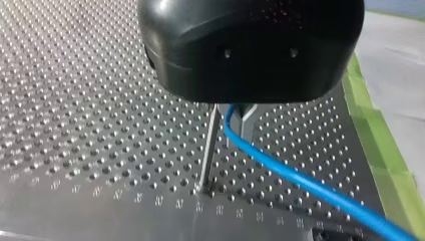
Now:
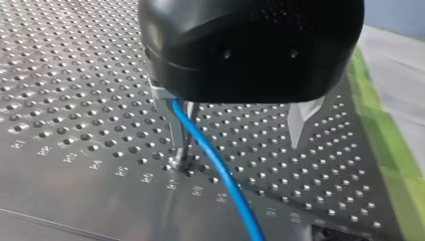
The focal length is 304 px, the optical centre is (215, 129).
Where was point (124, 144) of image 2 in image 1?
[155, 175]
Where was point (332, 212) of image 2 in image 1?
[329, 214]
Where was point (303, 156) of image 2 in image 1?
[303, 165]
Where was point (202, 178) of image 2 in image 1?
[222, 197]
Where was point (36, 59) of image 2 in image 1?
[67, 103]
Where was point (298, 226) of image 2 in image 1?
[302, 230]
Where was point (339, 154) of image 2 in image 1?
[333, 158]
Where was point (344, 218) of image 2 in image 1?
[339, 218]
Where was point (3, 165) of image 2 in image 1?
[66, 208]
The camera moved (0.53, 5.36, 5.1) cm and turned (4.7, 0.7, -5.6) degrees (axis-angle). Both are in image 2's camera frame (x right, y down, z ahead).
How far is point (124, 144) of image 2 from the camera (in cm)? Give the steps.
Same point in image 1: (155, 175)
Lens distortion: small
Corrected for the turn = (155, 175) rotated by (-4.7, -0.7, 5.6) degrees = (145, 195)
Parallax in y = 195 - 144 = 51 px
Pixels from centre = 195 - 129 = 66 px
Depth = (focal length × move down - pixels from centre × move ahead) / parallax = (304 × 5.36 - 66 × 5.1) / 51 = (1629.44 - 336.6) / 51 = 1292.84 / 51 = 25.3 cm
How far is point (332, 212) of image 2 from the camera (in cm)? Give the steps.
Same point in image 1: (329, 214)
Lens distortion: small
Corrected for the turn = (329, 214) rotated by (-4.7, -0.7, 5.6) degrees = (318, 252)
Parallax in y = 252 - 212 = 40 px
Pixels from centre = 252 - 129 = 123 px
Depth = (focal length × move down - pixels from centre × move ahead) / parallax = (304 × 5.36 - 123 × 5.1) / 40 = (1629.44 - 627.3) / 40 = 1002.14 / 40 = 25.1 cm
